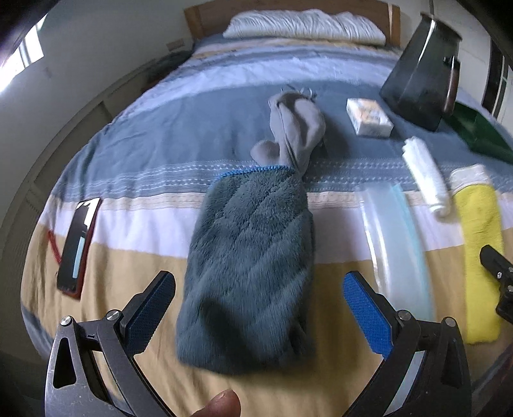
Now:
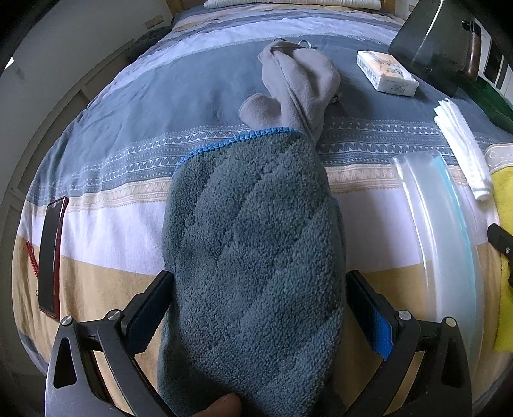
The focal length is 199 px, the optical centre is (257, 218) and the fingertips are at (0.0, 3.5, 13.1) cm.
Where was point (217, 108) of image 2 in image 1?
[234, 146]
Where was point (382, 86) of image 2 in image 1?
[361, 130]
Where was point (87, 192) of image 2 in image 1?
[124, 196]
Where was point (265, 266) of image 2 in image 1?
[267, 240]
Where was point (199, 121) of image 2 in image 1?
[221, 155]
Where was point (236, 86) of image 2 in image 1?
[249, 128]
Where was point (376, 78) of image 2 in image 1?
[357, 124]
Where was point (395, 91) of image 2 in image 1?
[372, 134]
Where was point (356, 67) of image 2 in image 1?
[344, 113]
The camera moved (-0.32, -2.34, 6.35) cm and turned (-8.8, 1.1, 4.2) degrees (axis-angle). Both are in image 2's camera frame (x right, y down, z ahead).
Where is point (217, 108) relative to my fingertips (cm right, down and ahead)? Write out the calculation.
In image 1: (234, 146)
Lens distortion: too large to triangulate
Depth ≈ 17.3 cm
Right of the camera ≈ -4.0 cm
Down from the camera ≈ -10.9 cm
Offset = (right, down, depth) - fingertips = (-4.0, -10.9, 17.3) - (0.0, 3.5, 13.1) = (-4.0, -14.4, 4.2) cm
Between the fingers? no
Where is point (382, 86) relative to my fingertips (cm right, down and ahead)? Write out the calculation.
In image 1: (361, 130)
Lens distortion: too large to triangulate
Depth ≈ 13.9 cm
Right of the camera ≈ 12.8 cm
Down from the camera ≈ -13.6 cm
Offset = (right, down, depth) - fingertips = (12.8, -13.6, 13.9) - (0.0, 3.5, 13.1) = (12.8, -17.1, 0.8) cm
Between the fingers? no
